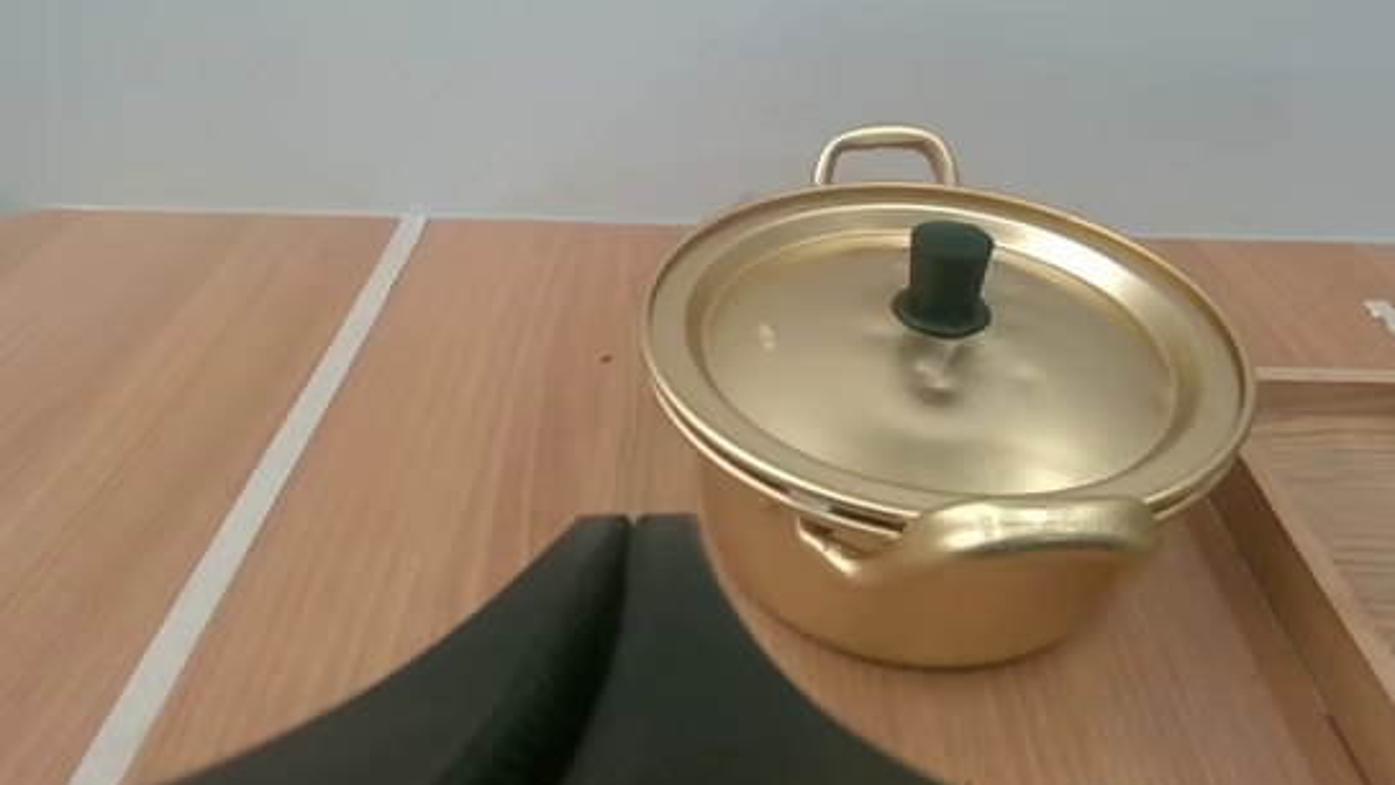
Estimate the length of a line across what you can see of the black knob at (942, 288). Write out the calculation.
Real size ≈ 3.2 cm
Edge pixels: (941, 337), (945, 222)
Size in pixels = √((945 - 941)² + (337 - 222)²) = 115 px
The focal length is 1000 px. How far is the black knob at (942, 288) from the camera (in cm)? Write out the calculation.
Depth = focal length · real size / size in pixels = 1000 · 3.2 / 115 = 27.8 cm
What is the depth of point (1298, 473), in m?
0.338
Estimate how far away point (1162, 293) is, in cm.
30.8
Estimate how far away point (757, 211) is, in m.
0.339
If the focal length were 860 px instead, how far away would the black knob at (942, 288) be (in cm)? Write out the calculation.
Depth = focal length · real size / size in pixels = 860 · 3.2 / 115 = 23.9 cm
